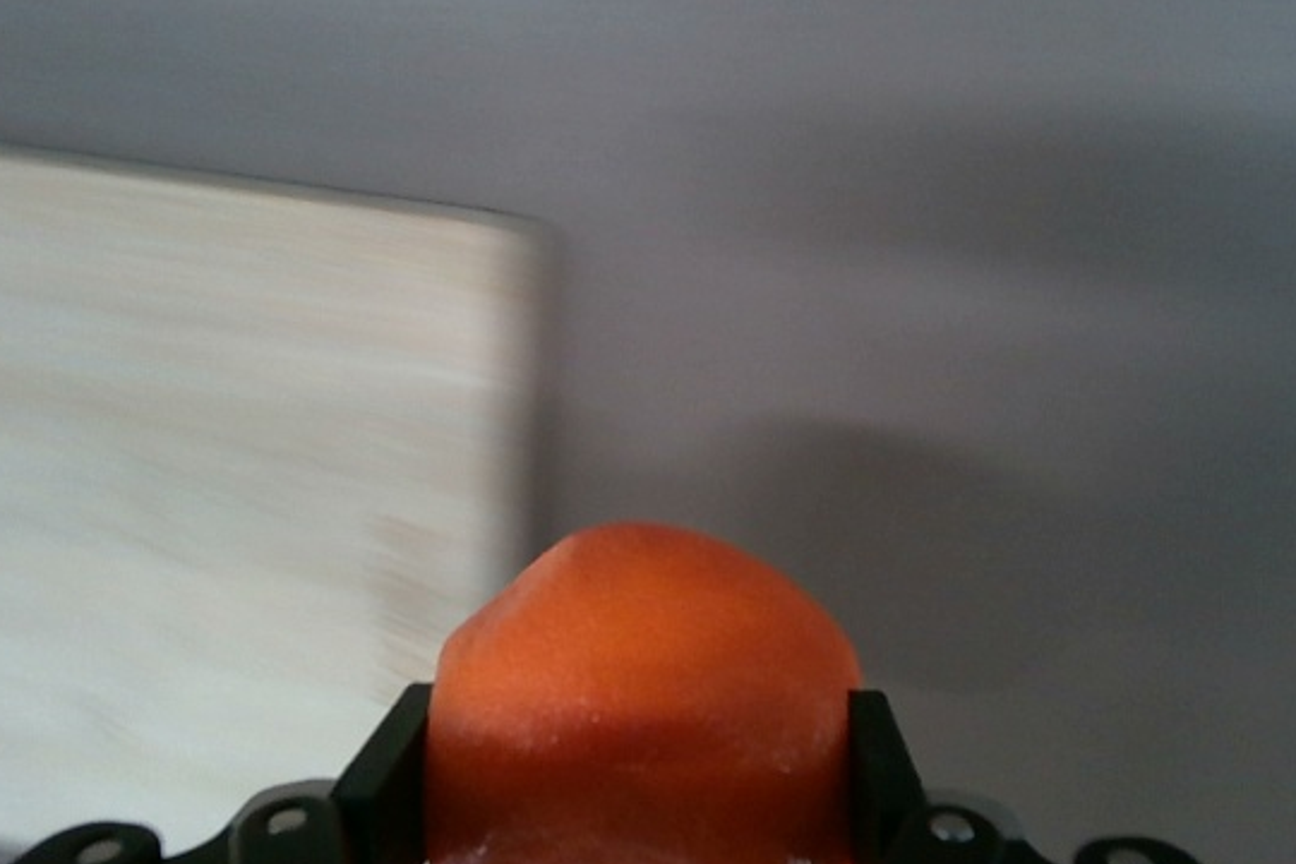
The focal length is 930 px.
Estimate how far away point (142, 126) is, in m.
0.24
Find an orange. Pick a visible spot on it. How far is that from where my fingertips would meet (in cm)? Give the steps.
Where the fingertips would meet: pixel (645, 760), depth ≈ 16.4 cm
Orange: pixel (634, 764), depth ≈ 12.5 cm
Forward = object depth - fingertip depth = 12.5 - 16.4 = -3.9 cm
Right of the fingertips ≈ 0.1 cm
Down from the fingertips ≈ -1.4 cm
Total distance = √(forward² + right² + down²) = √((-3.9)² + 0.1² + (-1.4)²) = 4.1 cm
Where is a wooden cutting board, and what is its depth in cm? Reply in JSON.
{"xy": [229, 409], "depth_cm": 24.9}
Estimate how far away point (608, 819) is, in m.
0.12
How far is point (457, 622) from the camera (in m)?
0.27
